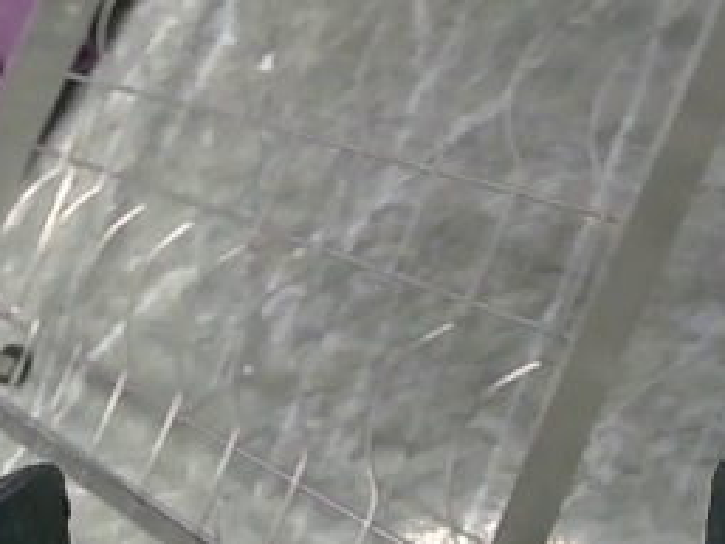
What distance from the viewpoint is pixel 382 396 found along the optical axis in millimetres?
447

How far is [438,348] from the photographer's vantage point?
0.437 m

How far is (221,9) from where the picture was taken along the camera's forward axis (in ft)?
1.968

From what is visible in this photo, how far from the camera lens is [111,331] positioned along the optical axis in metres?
0.571

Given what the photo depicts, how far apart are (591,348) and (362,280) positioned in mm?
169

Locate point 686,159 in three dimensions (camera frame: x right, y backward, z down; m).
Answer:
(0.097, -0.330, -0.034)

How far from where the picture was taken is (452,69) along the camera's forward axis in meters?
0.483

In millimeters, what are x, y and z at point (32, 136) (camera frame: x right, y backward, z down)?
(-169, -586, -69)

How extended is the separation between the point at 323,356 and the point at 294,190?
0.087 m

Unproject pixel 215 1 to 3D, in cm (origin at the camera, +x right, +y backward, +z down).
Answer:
(-7.7, -60.6, -14.3)

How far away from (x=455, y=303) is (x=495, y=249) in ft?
0.086

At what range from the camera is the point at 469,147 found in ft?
1.516

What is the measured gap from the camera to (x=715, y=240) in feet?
1.243

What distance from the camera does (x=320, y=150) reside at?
0.517 metres

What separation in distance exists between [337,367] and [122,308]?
153 millimetres

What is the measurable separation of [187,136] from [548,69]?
212 mm

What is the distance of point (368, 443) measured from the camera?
1.456 feet

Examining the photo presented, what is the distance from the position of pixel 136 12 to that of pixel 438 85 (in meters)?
0.240
